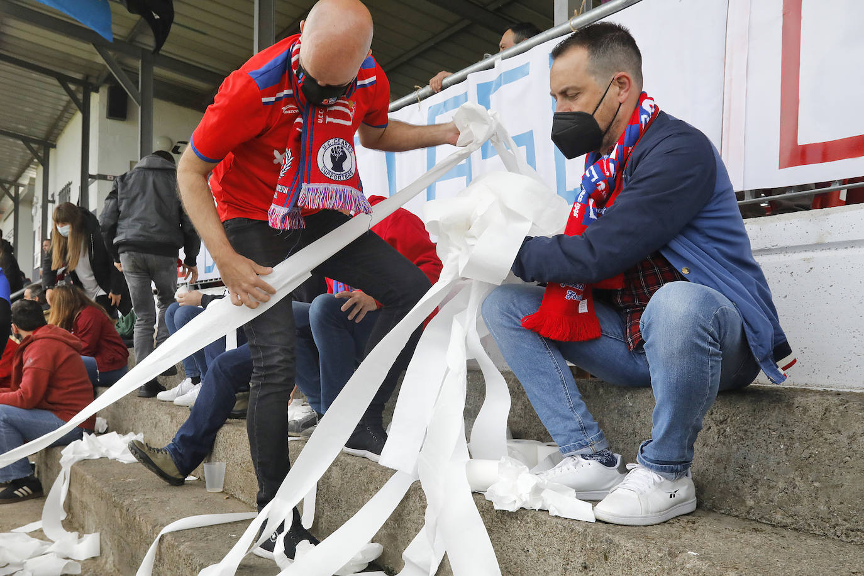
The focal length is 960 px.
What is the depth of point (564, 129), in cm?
277.6
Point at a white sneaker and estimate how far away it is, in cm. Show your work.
Position in the image: (647, 498)
Endpoints: (594, 508), (695, 490)
Apparent span = √((695 − 594)² + (508 − 490)²) = 103 px
True span ≈ 24.6 cm
Distance = focal length × true span / apparent span = 960 × 24.6 / 103 = 229.3 cm
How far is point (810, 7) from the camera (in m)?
2.851
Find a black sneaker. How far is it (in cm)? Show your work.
Position in the image: (288, 540)
Endpoints: (252, 552), (310, 534)
Apparent span = √((310 − 252)² + (552 − 534)²) = 61 px
True span ≈ 17.5 cm
Distance = focal length × true span / apparent span = 960 × 17.5 / 61 = 275.4 cm
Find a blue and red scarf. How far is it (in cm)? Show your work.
Position in the image: (586, 210)
Endpoints: (554, 339), (642, 92)
Apparent span = √((642 − 554)² + (339 − 92)²) = 262 px
True span ≈ 73.0 cm
Distance = focal length × true span / apparent span = 960 × 73.0 / 262 = 267.5 cm
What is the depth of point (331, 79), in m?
2.802
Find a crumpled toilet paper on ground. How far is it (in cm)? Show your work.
Position in the image: (534, 493)
Endpoints: (495, 481), (593, 513)
Apparent span = √((593 − 495)² + (513 − 481)²) = 103 px
True span ≈ 25.5 cm
Distance = focal length × true span / apparent span = 960 × 25.5 / 103 = 237.7 cm
